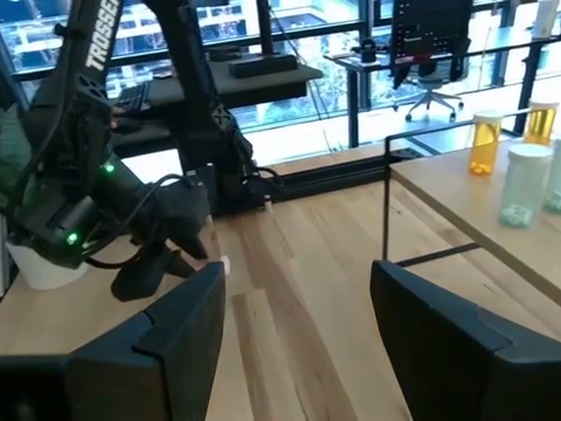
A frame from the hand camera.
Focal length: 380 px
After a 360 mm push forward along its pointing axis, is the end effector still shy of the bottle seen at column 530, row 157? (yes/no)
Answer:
no
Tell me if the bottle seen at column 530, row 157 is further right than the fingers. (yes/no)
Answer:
yes
